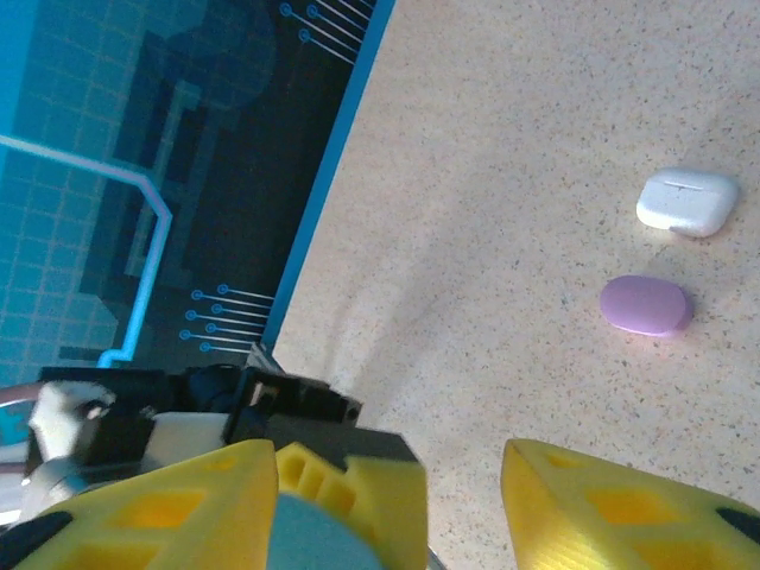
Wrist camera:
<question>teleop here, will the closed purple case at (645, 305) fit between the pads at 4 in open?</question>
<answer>Yes.</answer>
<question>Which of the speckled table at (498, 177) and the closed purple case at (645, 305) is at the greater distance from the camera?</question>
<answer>speckled table</answer>
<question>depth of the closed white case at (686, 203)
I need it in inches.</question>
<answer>12.7</answer>
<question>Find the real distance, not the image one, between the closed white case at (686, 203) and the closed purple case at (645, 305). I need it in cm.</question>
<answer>7.7</answer>
